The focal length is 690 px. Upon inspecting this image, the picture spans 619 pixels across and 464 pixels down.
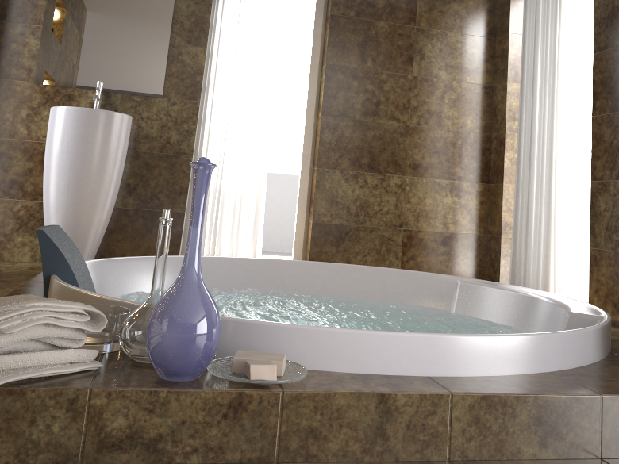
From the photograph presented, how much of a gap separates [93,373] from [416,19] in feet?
12.9

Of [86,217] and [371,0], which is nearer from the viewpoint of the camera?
[86,217]

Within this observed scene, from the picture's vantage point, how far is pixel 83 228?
3.97 meters

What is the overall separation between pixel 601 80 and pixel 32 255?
3.44m

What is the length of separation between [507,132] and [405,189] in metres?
0.81

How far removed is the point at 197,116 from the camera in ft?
14.5

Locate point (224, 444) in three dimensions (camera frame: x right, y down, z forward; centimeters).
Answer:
(-15, 37, 133)

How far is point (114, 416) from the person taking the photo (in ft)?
4.21

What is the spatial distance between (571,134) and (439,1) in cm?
132

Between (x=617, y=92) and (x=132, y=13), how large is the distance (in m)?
2.97

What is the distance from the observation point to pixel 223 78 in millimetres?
4436

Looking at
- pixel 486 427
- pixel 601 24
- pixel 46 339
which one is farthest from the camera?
pixel 601 24

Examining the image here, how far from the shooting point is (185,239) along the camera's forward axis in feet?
14.4

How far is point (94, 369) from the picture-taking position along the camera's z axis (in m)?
1.39

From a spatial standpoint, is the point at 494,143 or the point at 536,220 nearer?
the point at 536,220

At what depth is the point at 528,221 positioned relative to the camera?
167 inches

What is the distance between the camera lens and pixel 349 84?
4.62 metres

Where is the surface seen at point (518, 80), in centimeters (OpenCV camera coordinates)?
(147, -105, 467)

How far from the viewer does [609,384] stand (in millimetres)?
1585

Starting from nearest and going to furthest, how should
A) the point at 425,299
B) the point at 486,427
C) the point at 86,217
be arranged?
the point at 486,427
the point at 425,299
the point at 86,217

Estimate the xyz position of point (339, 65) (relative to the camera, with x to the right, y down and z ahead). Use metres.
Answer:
(0.20, -1.13, 4.60)

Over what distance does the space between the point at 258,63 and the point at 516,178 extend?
1.85 metres

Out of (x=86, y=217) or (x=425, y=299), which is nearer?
(x=425, y=299)
